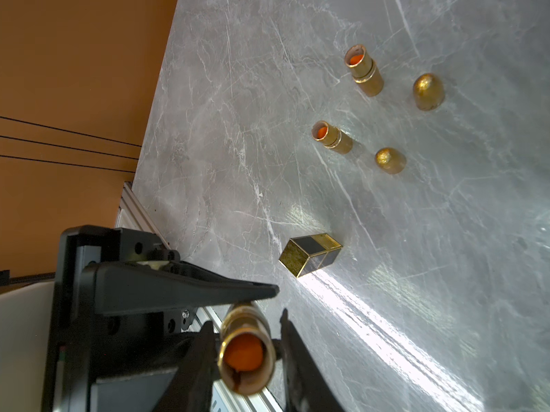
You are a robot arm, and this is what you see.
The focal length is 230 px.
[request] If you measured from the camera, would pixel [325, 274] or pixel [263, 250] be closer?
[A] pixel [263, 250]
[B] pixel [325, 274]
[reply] B
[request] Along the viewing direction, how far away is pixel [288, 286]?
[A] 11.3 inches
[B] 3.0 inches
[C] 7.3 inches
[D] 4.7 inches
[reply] A
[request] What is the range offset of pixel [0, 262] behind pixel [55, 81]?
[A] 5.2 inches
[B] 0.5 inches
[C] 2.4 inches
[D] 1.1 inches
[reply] C
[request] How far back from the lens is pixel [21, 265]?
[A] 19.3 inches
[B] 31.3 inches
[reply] A
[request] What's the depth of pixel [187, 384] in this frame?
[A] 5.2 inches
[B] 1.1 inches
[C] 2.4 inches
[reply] C
